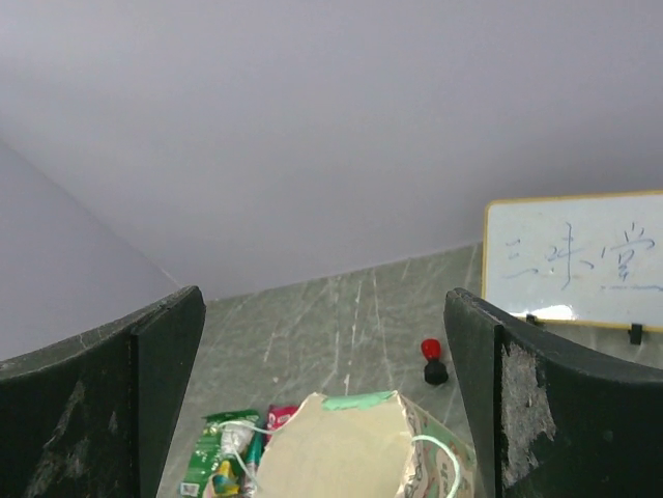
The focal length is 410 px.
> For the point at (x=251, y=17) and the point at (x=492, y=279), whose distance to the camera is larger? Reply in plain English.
My answer is the point at (x=492, y=279).
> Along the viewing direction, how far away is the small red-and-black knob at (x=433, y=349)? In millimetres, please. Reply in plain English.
I'd say 734 mm.
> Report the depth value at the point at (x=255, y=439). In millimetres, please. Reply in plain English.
The camera is 722 mm from the point at (x=255, y=439).
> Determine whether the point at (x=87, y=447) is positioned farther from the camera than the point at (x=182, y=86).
nope
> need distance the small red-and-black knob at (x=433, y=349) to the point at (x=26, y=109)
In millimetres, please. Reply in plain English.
Around 898 mm.
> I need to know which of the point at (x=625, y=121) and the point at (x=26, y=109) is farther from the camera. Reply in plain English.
Farther: the point at (x=26, y=109)
